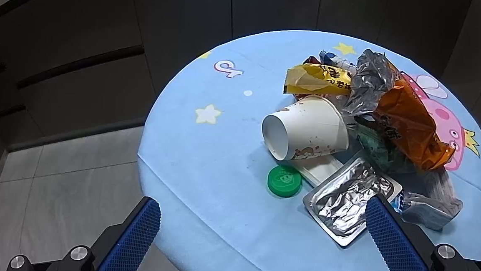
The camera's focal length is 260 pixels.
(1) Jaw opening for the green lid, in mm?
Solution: 36
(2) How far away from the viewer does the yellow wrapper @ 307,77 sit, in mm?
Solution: 304
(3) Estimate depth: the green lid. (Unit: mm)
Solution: 272
